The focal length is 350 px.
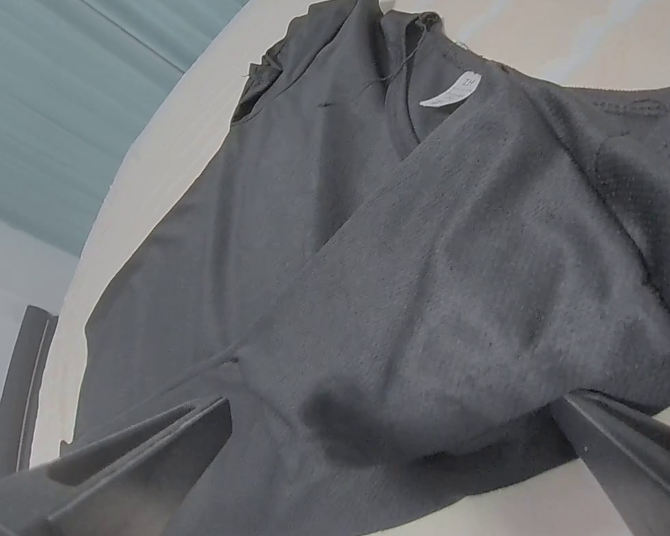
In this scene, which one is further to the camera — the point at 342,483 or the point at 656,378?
the point at 342,483

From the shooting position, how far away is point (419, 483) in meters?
0.101

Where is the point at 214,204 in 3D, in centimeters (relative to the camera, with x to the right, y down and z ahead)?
(-10.7, -5.4, 30.5)

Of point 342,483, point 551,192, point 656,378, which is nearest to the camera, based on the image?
point 656,378

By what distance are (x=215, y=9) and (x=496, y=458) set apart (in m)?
1.813

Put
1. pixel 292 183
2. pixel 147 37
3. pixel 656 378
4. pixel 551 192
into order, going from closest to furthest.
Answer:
pixel 656 378 < pixel 551 192 < pixel 292 183 < pixel 147 37

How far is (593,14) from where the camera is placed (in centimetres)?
11.1

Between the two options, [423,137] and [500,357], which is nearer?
[500,357]

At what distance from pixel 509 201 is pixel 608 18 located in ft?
0.375

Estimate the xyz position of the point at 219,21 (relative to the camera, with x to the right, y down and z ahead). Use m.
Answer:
(-0.562, -1.096, 1.360)

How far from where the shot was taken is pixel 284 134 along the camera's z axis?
0.265 metres

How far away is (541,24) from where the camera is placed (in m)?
0.132

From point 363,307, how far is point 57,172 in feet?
8.235

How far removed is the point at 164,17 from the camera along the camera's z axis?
1.302 metres

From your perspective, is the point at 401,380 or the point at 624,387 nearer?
the point at 624,387

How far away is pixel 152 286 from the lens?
361 millimetres

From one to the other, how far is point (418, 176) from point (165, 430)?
10.6 cm

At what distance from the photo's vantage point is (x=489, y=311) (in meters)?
0.091

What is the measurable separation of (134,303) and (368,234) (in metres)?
0.365

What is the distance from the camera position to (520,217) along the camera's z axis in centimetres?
9.2

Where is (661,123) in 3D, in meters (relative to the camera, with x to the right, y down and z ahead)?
(0.093, -0.040, 0.070)

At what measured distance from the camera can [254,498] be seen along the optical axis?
0.483 ft

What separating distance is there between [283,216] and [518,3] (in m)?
0.189
